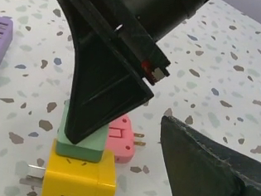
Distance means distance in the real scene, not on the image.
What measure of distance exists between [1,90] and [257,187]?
384 millimetres

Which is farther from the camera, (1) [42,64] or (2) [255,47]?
(2) [255,47]

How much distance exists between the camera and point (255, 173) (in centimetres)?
8.9

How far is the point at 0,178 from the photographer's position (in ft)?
1.08

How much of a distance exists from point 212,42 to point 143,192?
0.36m

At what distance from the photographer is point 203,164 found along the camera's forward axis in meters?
0.10

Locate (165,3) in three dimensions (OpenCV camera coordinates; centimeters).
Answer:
(2.4, -6.6, 22.8)

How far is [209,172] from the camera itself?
0.319 feet

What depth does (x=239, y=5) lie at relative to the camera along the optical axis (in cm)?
78.6

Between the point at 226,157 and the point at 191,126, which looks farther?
the point at 191,126

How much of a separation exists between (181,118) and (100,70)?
0.835 ft

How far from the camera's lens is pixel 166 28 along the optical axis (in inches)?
9.52

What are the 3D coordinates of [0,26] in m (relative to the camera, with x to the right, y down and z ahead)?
(-0.188, -0.103, 0.441)

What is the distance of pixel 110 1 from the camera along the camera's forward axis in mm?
213

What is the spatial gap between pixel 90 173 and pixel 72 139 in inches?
1.23

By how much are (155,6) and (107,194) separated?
0.15 m

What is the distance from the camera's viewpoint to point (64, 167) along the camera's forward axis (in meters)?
0.26

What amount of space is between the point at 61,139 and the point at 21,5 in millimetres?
359

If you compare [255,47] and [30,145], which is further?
[255,47]

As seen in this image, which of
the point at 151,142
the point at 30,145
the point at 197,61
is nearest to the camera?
the point at 30,145

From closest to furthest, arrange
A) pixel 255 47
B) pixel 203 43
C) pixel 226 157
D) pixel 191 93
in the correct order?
pixel 226 157 < pixel 191 93 < pixel 203 43 < pixel 255 47

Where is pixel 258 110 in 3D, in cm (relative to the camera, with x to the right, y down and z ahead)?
(19.7, 1.9, 53.4)

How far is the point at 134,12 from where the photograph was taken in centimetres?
22.8
